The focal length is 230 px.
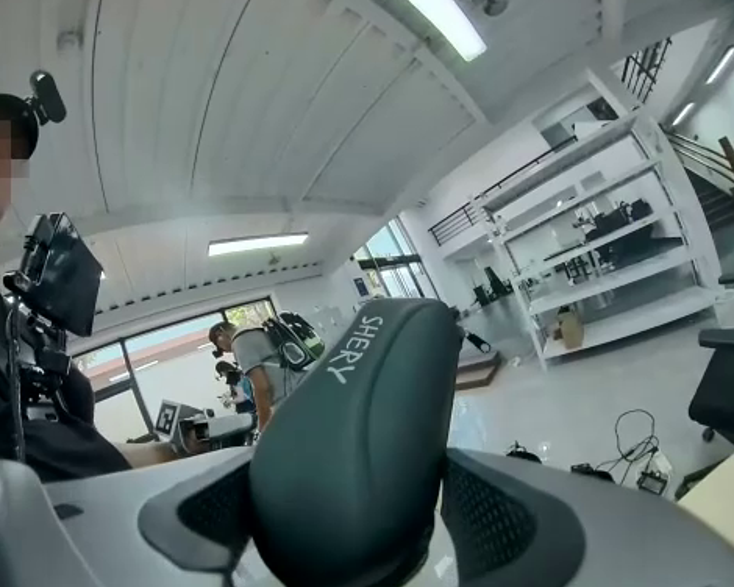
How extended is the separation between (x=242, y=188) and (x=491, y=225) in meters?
2.45

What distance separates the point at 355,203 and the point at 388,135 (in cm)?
115.2

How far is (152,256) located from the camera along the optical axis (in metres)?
2.04

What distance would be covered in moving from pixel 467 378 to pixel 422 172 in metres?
2.76

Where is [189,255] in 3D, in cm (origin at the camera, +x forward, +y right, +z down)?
(244.2, -211.7, -53.4)

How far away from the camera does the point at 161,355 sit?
2719 mm

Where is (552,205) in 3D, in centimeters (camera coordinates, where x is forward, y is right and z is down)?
(674.8, 612.5, -314.1)

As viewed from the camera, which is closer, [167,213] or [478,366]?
[167,213]

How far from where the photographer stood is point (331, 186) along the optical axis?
270.8 centimetres

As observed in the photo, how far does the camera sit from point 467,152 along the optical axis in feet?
8.90

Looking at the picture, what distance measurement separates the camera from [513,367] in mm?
2550

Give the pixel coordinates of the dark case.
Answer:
(355, 398)

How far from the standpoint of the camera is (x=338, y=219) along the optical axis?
11.613 feet

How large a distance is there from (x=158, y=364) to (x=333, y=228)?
3.43 m

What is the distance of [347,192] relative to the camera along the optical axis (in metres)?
2.97

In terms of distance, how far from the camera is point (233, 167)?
5.838 ft

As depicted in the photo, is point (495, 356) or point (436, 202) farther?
point (436, 202)

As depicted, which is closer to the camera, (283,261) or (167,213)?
(167,213)
